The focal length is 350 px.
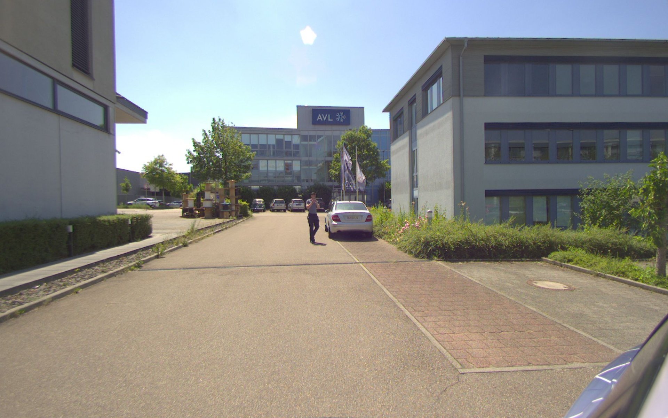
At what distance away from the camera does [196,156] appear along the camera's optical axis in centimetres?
3758

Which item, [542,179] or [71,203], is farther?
[542,179]

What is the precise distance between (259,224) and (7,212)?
1356cm

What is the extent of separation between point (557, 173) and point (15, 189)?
2072cm

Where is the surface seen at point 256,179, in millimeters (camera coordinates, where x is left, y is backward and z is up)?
(10369, -49258, 3498)

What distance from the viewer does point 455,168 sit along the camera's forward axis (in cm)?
1683

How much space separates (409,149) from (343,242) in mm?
14738

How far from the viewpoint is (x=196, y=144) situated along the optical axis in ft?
125

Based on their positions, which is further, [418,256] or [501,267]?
[418,256]

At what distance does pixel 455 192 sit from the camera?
1690cm

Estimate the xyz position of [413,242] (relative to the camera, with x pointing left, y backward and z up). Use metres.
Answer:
(-2.26, -9.34, -0.96)

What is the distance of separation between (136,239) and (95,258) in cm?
384

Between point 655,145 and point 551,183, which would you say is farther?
point 655,145

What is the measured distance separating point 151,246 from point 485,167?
48.7 ft

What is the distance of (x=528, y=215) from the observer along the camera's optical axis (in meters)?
17.2

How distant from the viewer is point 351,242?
1198cm

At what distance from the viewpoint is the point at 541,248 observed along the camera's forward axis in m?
9.05

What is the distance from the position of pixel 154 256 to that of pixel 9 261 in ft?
10.2

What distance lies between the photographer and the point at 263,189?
46.3 meters

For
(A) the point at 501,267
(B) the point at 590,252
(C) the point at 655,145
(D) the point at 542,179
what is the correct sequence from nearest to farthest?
(A) the point at 501,267, (B) the point at 590,252, (D) the point at 542,179, (C) the point at 655,145

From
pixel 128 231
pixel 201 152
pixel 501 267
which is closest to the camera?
pixel 501 267

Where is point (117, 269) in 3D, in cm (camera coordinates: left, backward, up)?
(449, -732, -132)

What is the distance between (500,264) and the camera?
26.3 feet
